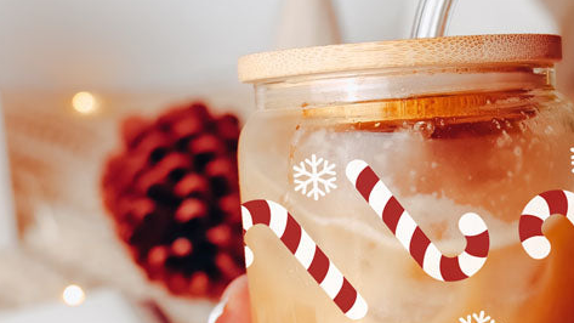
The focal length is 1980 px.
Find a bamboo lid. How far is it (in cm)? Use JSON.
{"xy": [405, 57], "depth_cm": 40.5}
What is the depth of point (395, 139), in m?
0.42
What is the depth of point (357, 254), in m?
0.42
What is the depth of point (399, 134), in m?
0.42
